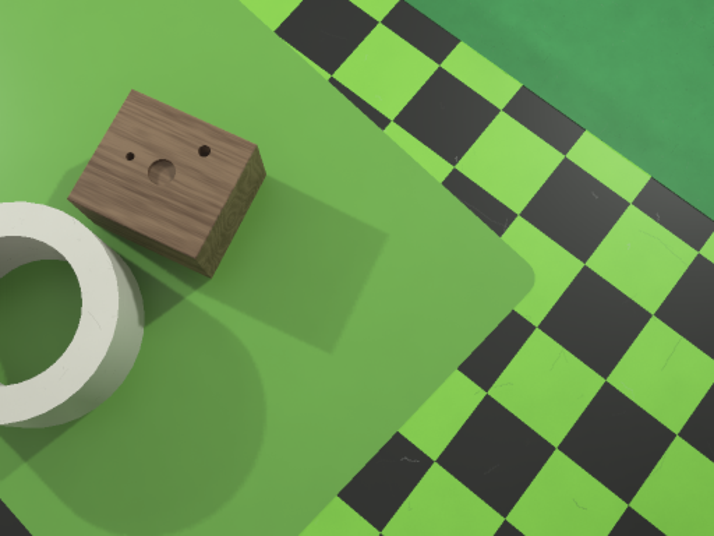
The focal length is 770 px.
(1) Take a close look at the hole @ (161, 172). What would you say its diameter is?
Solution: about 1.5 centimetres
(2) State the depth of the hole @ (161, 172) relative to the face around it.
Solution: about 0.3 centimetres
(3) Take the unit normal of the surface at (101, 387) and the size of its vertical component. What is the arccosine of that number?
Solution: about 90°
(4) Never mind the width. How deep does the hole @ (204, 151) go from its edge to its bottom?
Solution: about 0.8 centimetres
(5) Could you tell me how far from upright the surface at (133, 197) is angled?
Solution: about 90°
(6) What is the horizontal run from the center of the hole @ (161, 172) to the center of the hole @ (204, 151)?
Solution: about 2.5 centimetres
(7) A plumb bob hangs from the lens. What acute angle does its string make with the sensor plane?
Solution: about 76°
